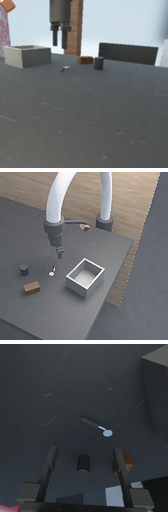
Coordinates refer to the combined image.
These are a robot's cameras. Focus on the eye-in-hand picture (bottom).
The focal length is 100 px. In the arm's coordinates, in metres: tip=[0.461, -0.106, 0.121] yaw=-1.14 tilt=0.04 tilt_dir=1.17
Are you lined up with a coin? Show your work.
Coin: at (107, 432)
Spot straight below the gripper: (87, 415)
Error right in the picture ≈ 0.042 m
Error up in the picture ≈ -0.040 m
Picture right, in the arm's axes = (cos(yaw), sin(yaw)) = (cos(-1.14), sin(-1.14)) = (0.418, -0.909)
Picture up, in the arm's axes = (-sin(yaw), cos(yaw)) = (0.909, 0.418)
Move = error right × picture right + error up × picture up = 0.042 × (0.418, -0.909) + (-0.040) × (0.909, 0.418) = (-0.019, -0.055) m
Target = tip + move = (0.461, -0.106) + (-0.019, -0.055) = (0.442, -0.161) m
Distance to move = √((-0.019)² + (-0.055)²) = 0.058 m
Lined up (within 0.02 m)? 0.058 ≥ 0.02, so no
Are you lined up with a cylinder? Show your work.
Cylinder: at (83, 465)
Spot straight below the gripper: (87, 415)
Error right in the picture ≈ -0.004 m
Error up in the picture ≈ -0.122 m
Picture right, in the arm's axes = (cos(yaw), sin(yaw)) = (cos(-1.14), sin(-1.14)) = (0.418, -0.909)
Picture up, in the arm's axes = (-sin(yaw), cos(yaw)) = (0.909, 0.418)
Move = error right × picture right + error up × picture up = -0.004 × (0.418, -0.909) + (-0.122) × (0.909, 0.418) = (-0.113, -0.047) m
Target = tip + move = (0.461, -0.106) + (-0.113, -0.047) = (0.348, -0.153) m
Distance to move = √((-0.113)² + (-0.047)²) = 0.122 m
Lined up (within 0.02 m)? 0.122 ≥ 0.02, so no
